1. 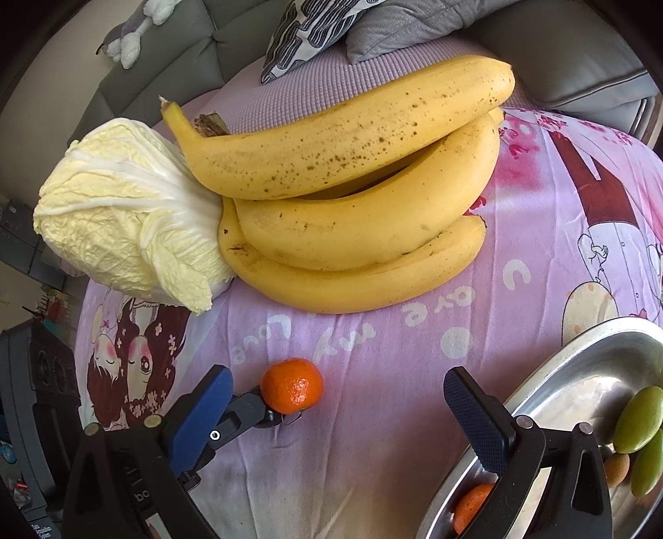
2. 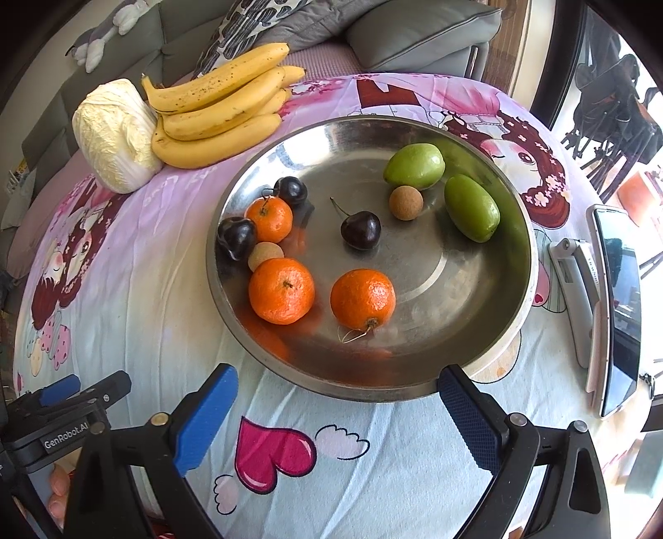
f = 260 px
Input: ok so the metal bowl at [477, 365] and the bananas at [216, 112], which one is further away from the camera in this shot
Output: The bananas is further away.
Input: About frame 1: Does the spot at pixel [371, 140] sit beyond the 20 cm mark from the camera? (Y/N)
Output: N
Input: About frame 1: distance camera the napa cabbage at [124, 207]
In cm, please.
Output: Looks like 8.4 cm.
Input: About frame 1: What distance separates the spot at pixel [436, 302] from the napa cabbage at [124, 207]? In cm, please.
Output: Estimated: 17.9 cm.
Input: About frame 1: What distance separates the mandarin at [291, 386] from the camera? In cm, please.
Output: Depth: 13.3 cm.
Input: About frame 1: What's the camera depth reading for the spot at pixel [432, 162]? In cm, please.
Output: Estimated at 10.7 cm.
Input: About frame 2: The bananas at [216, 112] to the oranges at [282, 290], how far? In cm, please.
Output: That's roughly 23.3 cm.
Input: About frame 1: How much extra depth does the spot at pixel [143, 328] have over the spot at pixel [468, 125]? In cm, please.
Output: Close to 13.5 cm.
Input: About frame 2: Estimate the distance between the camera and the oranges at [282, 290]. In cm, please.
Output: The camera is 13.8 cm from the oranges at [282, 290].
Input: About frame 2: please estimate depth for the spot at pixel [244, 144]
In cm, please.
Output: The depth is 24.6 cm.
